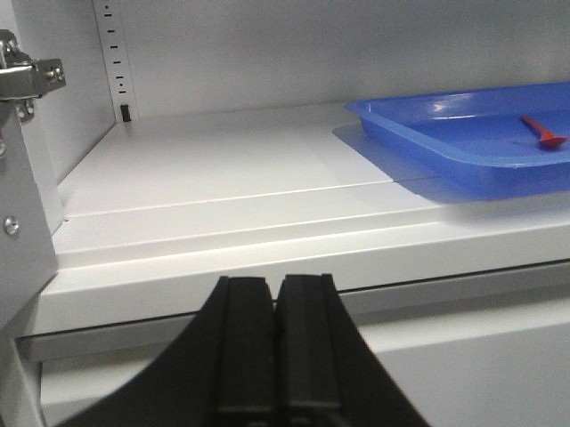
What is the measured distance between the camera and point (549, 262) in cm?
26.4

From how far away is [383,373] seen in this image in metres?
0.077

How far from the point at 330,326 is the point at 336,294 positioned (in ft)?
0.045

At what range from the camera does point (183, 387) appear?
71 mm

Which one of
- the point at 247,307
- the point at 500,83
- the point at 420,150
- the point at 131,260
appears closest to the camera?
the point at 247,307

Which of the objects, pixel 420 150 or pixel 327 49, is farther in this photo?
pixel 327 49

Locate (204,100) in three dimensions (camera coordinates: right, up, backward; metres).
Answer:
(-0.098, 0.135, -0.627)

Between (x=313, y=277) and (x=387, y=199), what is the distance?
0.186 metres

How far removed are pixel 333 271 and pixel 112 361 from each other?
0.131 meters

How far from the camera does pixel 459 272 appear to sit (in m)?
0.250

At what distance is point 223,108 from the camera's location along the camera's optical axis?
63.4 centimetres

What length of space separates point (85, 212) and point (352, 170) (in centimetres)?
19.8

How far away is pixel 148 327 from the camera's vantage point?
237mm

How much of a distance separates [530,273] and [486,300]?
29 millimetres

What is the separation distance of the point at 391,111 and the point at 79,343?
0.360 m

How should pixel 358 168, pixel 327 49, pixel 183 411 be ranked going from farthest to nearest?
pixel 327 49 → pixel 358 168 → pixel 183 411

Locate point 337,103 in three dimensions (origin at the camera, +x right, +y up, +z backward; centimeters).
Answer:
(9.3, 13.3, -64.1)

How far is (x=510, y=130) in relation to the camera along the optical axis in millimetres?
420

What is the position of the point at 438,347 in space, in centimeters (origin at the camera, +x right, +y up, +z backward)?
(9.7, -9.0, -26.1)

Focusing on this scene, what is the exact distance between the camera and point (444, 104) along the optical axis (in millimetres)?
471

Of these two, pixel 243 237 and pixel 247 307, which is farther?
pixel 243 237

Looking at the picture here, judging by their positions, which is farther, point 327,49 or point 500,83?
point 500,83

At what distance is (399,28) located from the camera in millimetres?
637
